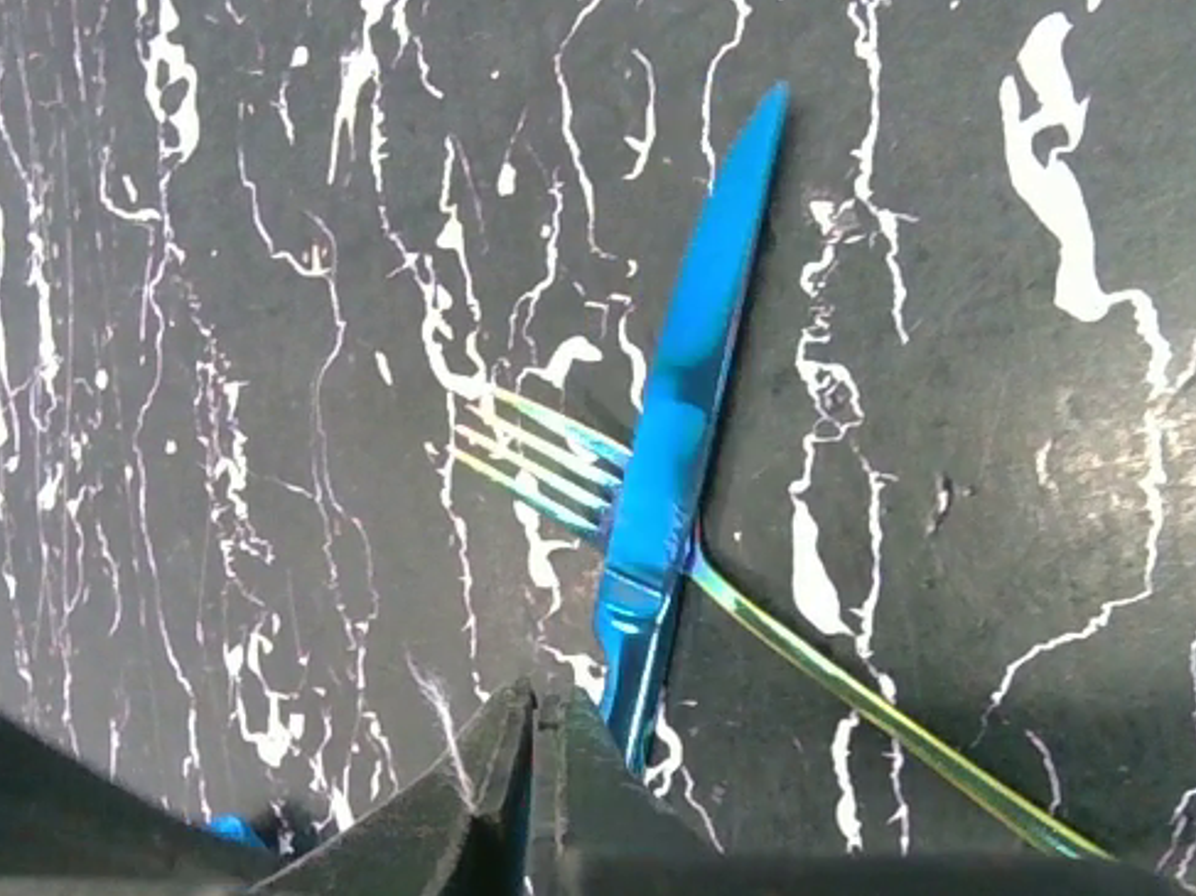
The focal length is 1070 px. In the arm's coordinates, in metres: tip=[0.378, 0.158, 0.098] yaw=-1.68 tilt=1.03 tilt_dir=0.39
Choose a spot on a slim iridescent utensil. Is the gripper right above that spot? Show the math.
Slim iridescent utensil: pixel (551, 460)
Spot straight below the gripper: (801, 662)
Error right in the picture ≈ -0.063 m
Error up in the picture ≈ 0.044 m
Picture right, in the arm's axes = (cos(yaw), sin(yaw)) = (cos(-1.68), sin(-1.68)) = (-0.109, -0.994)
Picture up, in the arm's axes = (-sin(yaw), cos(yaw)) = (0.994, -0.109)
Move = error right · picture right + error up · picture up = -0.063 · (-0.109, -0.994) + 0.044 · (0.994, -0.109) = (0.051, 0.058) m
Target = tip + move = (0.378, 0.158) + (0.051, 0.058) = (0.429, 0.216) m
Length of the move = √(0.051² + 0.058²) = 0.077 m
Lined up (within 0.02 m)? 0.077 ≥ 0.02, so no
